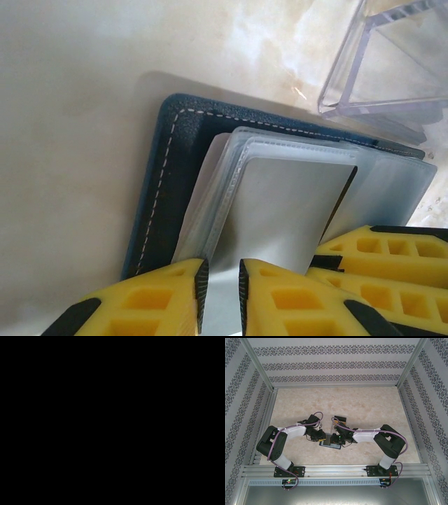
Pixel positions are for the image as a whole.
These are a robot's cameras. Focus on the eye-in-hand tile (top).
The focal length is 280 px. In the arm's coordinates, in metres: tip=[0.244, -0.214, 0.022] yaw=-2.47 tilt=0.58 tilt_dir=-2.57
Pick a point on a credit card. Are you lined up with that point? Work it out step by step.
Credit card: pixel (287, 211)
Spot straight below the gripper: (218, 267)
Offset right in the picture ≈ 0.029 m
Offset up in the picture ≈ 0.014 m
Picture right, in the arm's axes = (cos(yaw), sin(yaw)) = (cos(-2.47), sin(-2.47)) = (-0.783, -0.622)
Picture up, in the arm's axes = (-sin(yaw), cos(yaw)) = (0.622, -0.783)
Move = offset right * picture right + offset up * picture up = 0.029 * (-0.783, -0.622) + 0.014 * (0.622, -0.783) = (-0.014, -0.029) m
New position = tip + move = (0.244, -0.214) + (-0.014, -0.029) = (0.230, -0.243) m
Distance to move = sqrt((-0.014)^2 + (-0.029)^2) = 0.032 m
Lined up (within 0.02 m)? 0.032 >= 0.02, so no
